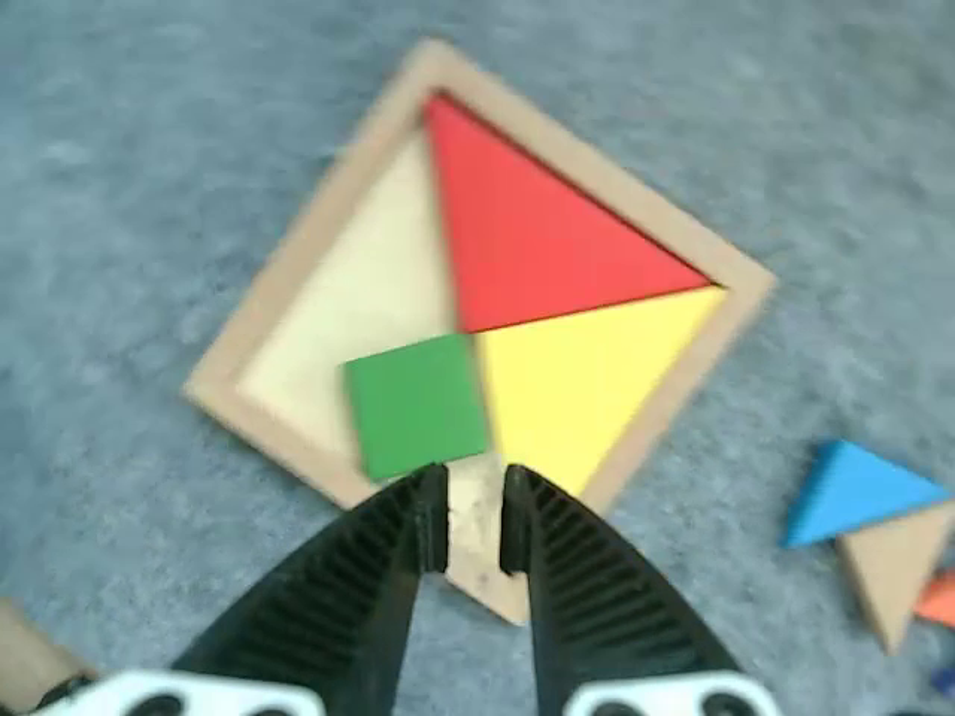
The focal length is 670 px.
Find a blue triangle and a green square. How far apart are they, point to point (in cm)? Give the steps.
Blue triangle: pixel (854, 484), depth ~ 18.3 cm
Green square: pixel (420, 404), depth ~ 18.6 cm
Difference across the image ~ 12.0 cm
Depth difference = 18.6 - 18.3 = 0.3 cm
Straight-line distance = sqrt(difference across the image**2 + depth difference**2) = sqrt(12.0**2 + 0.3**2) = 12.0 cm
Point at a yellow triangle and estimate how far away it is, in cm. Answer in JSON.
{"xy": [590, 394], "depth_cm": 18.6}
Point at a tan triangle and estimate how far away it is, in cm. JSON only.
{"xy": [896, 564], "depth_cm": 18.2}
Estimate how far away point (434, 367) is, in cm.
18.6
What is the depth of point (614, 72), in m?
0.194
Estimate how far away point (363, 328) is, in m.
0.196
